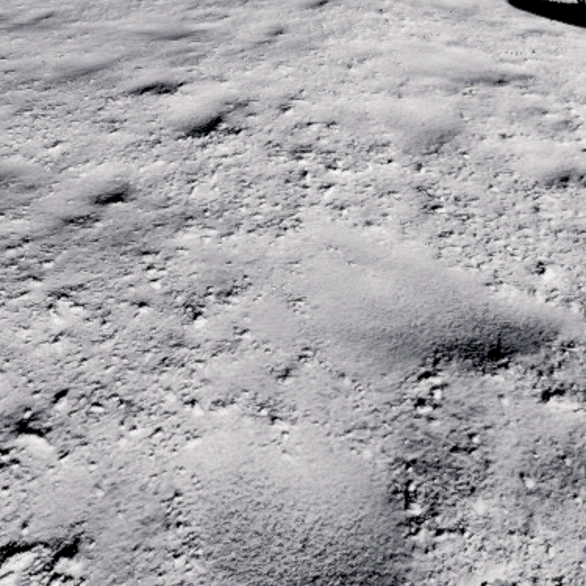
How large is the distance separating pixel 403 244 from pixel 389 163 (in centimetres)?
111

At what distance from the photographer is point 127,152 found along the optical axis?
4.31 m

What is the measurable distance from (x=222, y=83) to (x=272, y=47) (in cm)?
128

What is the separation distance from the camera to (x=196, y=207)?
12.6 feet

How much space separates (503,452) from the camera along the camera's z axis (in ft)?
8.58

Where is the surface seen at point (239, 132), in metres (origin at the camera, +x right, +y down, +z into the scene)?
(-0.52, -1.56, 4.64)

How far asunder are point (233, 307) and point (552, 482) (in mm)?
1733

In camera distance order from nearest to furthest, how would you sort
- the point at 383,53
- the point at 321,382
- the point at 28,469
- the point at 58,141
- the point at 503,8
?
the point at 28,469 → the point at 321,382 → the point at 58,141 → the point at 383,53 → the point at 503,8

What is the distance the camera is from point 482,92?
5.64 meters

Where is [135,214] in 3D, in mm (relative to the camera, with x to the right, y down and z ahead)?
(-1218, -603, 3670)

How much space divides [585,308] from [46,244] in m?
3.54

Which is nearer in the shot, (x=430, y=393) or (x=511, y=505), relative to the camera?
(x=511, y=505)

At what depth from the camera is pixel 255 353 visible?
9.25 feet

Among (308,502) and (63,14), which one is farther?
(63,14)

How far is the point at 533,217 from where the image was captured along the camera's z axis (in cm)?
415

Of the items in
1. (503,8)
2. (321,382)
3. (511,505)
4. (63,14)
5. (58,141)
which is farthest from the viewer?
(503,8)

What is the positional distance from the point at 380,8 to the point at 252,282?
598 cm

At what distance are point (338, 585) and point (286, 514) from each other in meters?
0.29

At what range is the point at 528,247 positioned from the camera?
3.88 meters

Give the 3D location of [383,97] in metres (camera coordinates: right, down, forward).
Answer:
(0.96, -2.11, 5.33)

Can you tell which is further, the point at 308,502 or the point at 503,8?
the point at 503,8

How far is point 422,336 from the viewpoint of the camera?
3.11 m

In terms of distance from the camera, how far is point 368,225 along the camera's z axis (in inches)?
153
